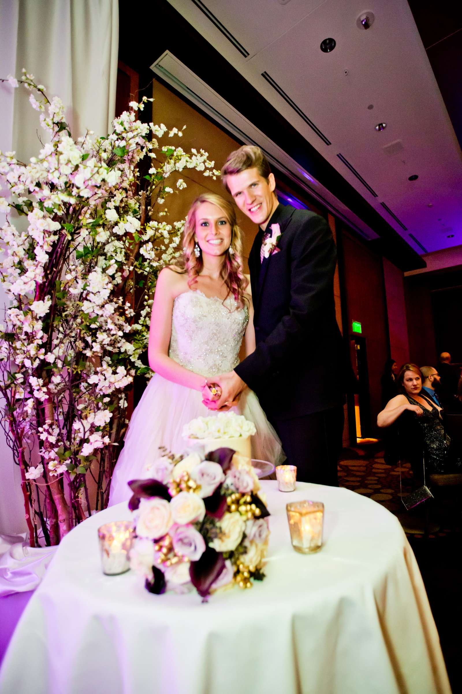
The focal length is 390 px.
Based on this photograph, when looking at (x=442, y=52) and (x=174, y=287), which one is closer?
(x=174, y=287)

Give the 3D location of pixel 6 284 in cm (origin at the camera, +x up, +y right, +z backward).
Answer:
(27, -99, -169)

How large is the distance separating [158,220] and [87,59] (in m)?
1.25

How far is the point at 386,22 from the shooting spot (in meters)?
3.62

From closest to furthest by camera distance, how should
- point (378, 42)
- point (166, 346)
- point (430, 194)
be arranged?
point (166, 346) → point (378, 42) → point (430, 194)

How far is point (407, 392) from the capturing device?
12.2 feet

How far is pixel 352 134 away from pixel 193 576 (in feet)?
19.5

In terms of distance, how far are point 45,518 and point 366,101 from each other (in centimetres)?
537

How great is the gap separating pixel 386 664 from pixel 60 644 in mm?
574

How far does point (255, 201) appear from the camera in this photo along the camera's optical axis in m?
1.82

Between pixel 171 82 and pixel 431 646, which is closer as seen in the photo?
pixel 431 646

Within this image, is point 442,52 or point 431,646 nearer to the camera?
point 431,646

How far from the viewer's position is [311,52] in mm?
3875

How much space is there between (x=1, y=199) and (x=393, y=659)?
6.43 ft

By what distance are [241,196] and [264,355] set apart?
0.82 meters

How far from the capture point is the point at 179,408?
1.86m

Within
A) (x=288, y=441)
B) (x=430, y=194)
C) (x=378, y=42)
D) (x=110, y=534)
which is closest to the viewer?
(x=110, y=534)

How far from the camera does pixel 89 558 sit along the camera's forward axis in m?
0.81

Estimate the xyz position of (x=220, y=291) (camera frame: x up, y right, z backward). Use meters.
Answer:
(0.31, -0.06, -2.19)

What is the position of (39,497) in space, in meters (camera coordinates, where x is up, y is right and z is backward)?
(-0.84, -1.07, -2.16)

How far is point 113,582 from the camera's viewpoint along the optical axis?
72 centimetres

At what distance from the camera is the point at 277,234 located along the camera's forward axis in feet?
5.72

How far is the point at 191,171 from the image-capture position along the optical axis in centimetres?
406
